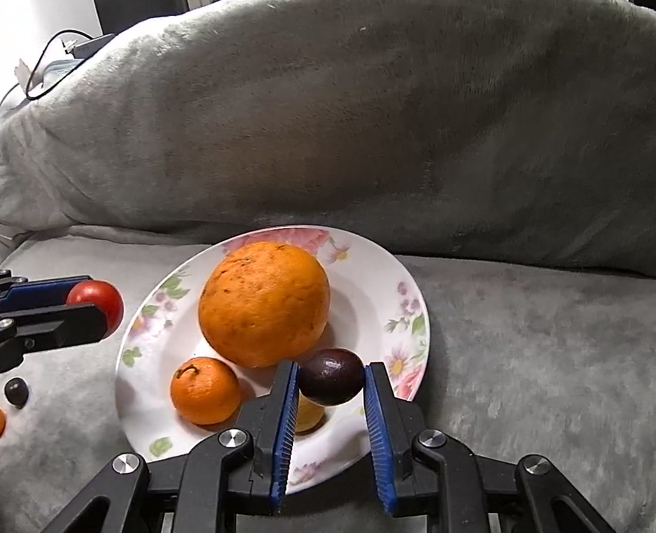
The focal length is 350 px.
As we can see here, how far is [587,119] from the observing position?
145 mm

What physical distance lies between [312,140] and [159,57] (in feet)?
0.41

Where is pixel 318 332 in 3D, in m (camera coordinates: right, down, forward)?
(-0.005, 0.033, 0.174)

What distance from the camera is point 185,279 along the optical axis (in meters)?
0.23

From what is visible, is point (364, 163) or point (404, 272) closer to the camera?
point (404, 272)

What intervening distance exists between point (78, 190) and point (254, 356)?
313mm

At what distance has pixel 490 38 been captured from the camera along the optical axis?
14.0cm

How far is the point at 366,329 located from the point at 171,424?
0.393 ft

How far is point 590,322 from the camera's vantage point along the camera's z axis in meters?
0.17

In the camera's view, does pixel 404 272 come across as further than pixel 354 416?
Yes

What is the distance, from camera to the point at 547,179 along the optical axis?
0.18m

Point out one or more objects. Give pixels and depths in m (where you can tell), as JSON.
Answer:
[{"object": "small mandarin", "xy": [204, 391], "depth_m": 0.154}, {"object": "grey blanket-covered seat", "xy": [553, 356], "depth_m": 0.165}, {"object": "plate", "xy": [382, 277], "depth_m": 0.201}, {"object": "tomato", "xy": [98, 297], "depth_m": 0.137}, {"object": "dark small fruit", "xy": [16, 392]}, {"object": "dark purple fruit", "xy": [331, 377], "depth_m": 0.112}]

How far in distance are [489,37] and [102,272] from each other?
1.230 feet

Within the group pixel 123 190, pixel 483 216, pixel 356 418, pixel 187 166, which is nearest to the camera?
pixel 356 418

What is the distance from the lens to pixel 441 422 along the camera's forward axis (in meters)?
0.15

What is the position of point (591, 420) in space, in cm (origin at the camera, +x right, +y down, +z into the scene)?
(13.9, 7.8, 13.1)

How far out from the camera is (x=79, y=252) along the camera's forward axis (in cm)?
34.3

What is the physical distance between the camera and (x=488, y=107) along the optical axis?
0.546 feet
